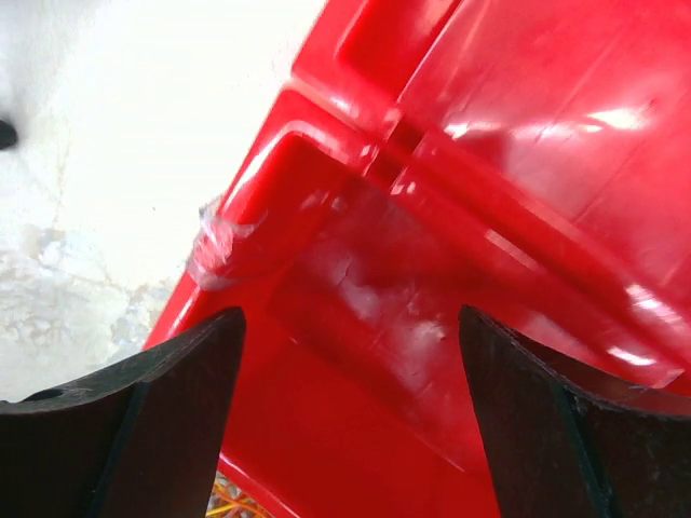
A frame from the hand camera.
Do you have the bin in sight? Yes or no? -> yes
